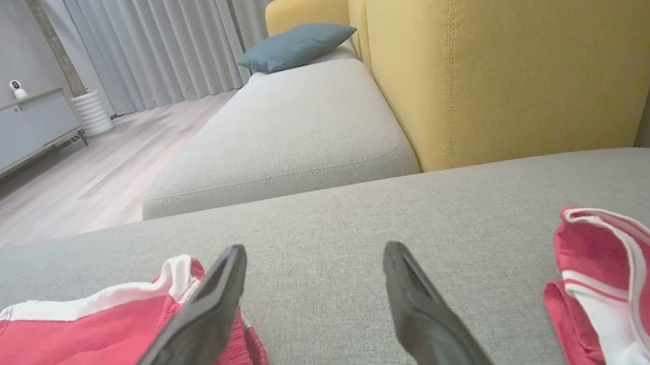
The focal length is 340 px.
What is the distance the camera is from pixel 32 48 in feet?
9.521

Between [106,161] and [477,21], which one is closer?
[477,21]

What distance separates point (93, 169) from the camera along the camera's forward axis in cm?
222.2

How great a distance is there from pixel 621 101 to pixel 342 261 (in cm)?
49.1

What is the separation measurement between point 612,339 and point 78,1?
4.578 metres

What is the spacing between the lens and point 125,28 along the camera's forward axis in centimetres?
355.6

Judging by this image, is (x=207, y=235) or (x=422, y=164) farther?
(x=422, y=164)

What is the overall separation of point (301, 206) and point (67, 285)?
279mm

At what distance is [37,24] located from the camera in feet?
9.744

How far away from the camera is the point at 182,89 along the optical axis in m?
3.811

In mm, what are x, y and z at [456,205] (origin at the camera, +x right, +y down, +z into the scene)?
(133, 24, 352)

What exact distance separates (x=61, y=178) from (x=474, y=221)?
2641 mm

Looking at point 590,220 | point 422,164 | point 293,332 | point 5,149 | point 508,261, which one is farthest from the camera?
point 5,149

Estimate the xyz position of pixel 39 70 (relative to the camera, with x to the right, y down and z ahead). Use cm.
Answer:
(-247.5, -98.2, 292.8)

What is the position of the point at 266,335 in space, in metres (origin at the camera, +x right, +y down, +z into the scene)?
(-0.043, 0.113, 0.239)

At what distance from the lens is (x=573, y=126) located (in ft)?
1.697

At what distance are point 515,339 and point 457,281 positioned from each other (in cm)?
5.8

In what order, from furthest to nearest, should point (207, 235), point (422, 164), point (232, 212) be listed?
point (422, 164), point (232, 212), point (207, 235)

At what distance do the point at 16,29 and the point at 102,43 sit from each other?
0.873m

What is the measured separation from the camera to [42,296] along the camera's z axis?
34.6 cm

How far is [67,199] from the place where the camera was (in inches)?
69.85

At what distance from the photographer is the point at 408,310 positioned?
0.263 feet
